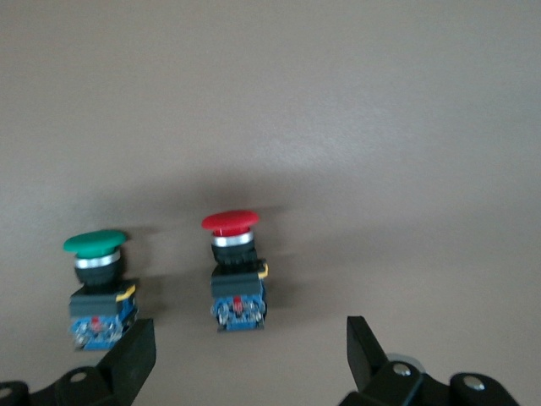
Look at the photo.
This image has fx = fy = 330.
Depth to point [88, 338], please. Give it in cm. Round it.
About 23 cm.

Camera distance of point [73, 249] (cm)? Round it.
I'd estimate 22 cm.

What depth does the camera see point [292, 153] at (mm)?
It's 241 mm away.

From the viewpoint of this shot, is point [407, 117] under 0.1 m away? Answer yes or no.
no

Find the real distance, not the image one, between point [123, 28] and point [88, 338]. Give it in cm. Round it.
I get 22 cm.

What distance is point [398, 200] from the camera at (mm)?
244 mm.

